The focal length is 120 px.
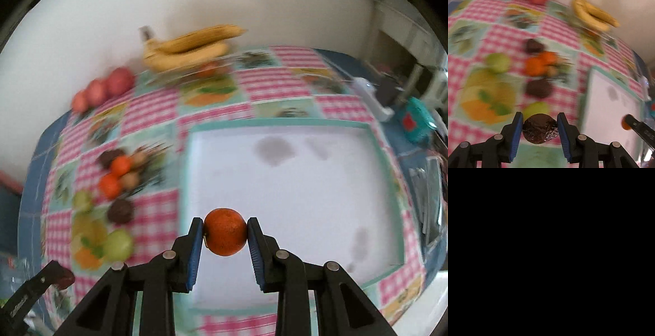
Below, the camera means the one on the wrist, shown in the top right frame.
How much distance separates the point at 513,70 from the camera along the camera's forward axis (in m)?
0.23

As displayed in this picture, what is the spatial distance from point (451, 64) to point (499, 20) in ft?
0.56

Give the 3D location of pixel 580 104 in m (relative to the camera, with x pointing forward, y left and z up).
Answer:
(0.269, -0.070, -0.047)

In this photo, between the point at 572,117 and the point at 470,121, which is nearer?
the point at 470,121

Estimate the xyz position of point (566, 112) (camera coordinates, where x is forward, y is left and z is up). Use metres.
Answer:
(0.247, -0.033, -0.061)

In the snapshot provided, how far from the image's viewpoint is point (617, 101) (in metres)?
0.33

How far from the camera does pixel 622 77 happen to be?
37.7 centimetres

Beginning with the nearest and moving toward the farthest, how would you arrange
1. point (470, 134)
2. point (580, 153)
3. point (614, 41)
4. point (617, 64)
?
point (580, 153), point (470, 134), point (617, 64), point (614, 41)

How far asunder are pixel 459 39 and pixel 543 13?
274 millimetres

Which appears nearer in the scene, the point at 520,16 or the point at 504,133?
the point at 504,133

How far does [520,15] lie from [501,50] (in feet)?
0.47

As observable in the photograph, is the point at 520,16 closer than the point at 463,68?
No

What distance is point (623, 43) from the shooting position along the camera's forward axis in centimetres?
50.7

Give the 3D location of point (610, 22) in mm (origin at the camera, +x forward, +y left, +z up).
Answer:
(353, -227, 228)

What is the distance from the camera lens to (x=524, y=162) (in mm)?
174

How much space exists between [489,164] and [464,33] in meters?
0.30

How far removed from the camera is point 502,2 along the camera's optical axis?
29.2 centimetres

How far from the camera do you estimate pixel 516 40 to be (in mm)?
261

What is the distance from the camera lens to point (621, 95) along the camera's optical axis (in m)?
0.34

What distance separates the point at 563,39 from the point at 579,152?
305mm

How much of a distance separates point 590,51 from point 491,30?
0.29 metres

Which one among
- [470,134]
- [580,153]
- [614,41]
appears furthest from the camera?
[614,41]

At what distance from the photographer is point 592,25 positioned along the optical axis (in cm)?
32.8
